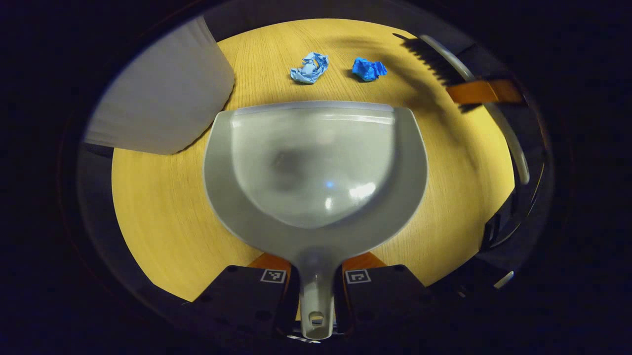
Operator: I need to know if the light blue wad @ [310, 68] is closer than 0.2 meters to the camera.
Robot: yes
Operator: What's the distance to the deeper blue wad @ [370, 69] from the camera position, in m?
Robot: The depth is 0.124 meters.
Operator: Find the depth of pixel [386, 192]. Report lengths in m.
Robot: 0.126 meters or so.
